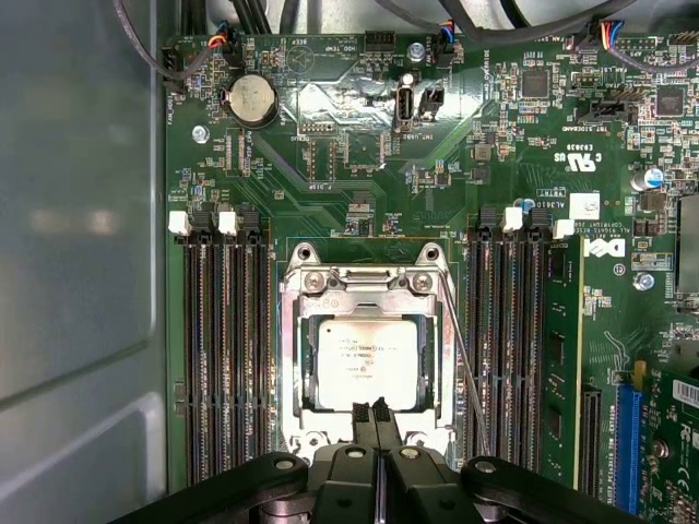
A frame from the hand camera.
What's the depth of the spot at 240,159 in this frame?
191 mm

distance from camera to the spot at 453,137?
188 mm

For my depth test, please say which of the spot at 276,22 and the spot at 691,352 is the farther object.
the spot at 276,22

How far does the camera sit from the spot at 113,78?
157 mm

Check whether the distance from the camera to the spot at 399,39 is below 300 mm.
yep

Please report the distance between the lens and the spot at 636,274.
188 mm

